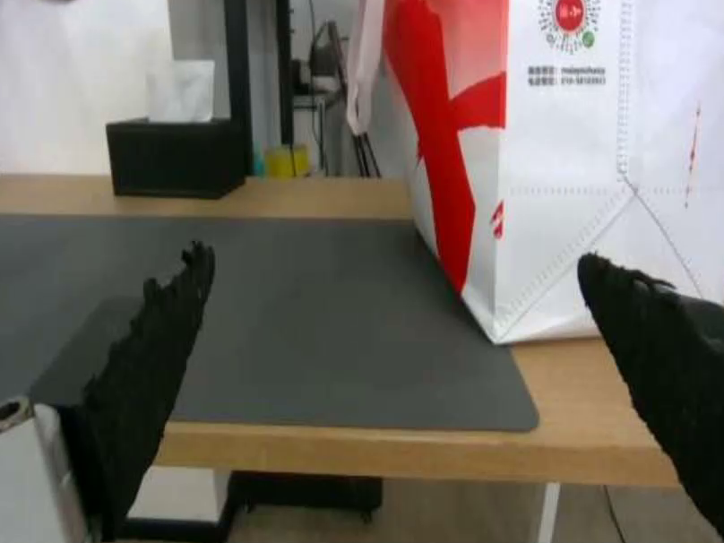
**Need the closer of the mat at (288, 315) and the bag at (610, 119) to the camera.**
The bag is nearer.

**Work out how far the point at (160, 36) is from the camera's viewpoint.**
Around 0.844 m.

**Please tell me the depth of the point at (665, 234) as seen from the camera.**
I'd say 0.338 m.

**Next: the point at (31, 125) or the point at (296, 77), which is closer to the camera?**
That's the point at (31, 125).

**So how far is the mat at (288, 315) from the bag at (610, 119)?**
~0.288 m

